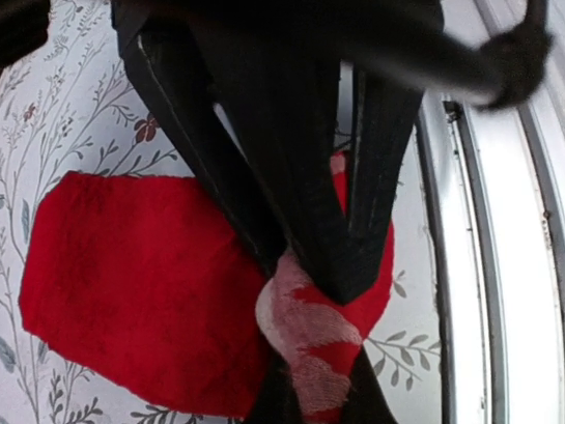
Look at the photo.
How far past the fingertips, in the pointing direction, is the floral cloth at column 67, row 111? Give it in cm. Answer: Something like 11.1 cm.
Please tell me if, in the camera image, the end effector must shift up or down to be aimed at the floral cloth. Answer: Head up to aim at the floral cloth.
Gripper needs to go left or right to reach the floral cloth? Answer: I'd say left.
